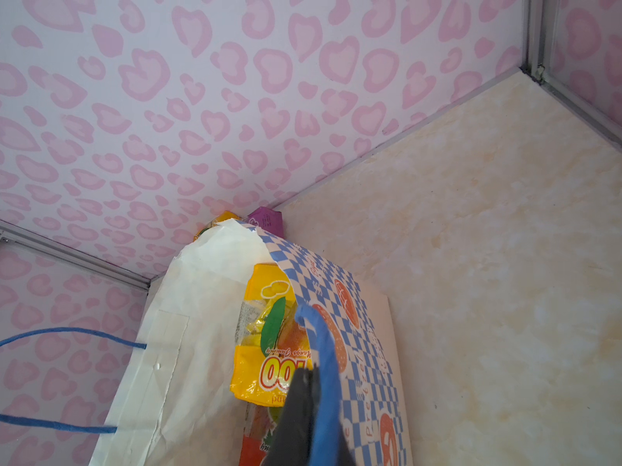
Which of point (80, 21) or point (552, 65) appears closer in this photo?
point (80, 21)

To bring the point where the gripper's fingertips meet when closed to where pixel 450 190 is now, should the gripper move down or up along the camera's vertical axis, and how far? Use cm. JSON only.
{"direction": "up", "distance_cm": 11.8}

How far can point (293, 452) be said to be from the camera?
0.197 ft

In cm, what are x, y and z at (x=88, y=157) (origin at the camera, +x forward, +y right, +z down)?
(56.5, -49.2, -15.5)

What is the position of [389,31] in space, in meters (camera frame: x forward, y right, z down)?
(0.445, 0.132, -0.319)

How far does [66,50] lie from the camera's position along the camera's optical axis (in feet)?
1.389

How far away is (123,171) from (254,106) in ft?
1.140

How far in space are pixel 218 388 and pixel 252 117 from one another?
0.455 metres

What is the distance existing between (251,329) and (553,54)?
65.7cm

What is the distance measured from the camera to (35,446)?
0.595 m

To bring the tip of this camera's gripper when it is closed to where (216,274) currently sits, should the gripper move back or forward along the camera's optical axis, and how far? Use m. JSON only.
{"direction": "forward", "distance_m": 0.247}

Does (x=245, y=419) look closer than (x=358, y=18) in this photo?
Yes

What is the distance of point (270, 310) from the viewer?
29.9cm

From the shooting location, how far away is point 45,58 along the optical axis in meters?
0.428

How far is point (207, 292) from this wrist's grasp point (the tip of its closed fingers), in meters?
0.274

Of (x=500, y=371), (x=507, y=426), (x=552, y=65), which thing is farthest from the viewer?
(x=552, y=65)

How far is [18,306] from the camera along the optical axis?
2.142ft

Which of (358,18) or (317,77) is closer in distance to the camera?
(358,18)

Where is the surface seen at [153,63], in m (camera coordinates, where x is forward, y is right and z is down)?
(0.448, -0.274, -0.276)

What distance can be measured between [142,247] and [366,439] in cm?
85.3

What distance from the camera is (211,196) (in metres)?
0.675

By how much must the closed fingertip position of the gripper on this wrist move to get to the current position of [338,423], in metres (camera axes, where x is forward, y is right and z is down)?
(-0.026, 0.010, -0.004)

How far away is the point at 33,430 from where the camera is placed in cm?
59.9

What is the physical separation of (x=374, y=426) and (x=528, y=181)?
39.5 centimetres

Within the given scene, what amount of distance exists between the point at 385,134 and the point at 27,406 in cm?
103.7

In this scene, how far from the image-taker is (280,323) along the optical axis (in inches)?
11.23

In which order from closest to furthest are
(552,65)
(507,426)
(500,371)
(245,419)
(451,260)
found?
(507,426) → (500,371) → (245,419) → (451,260) → (552,65)
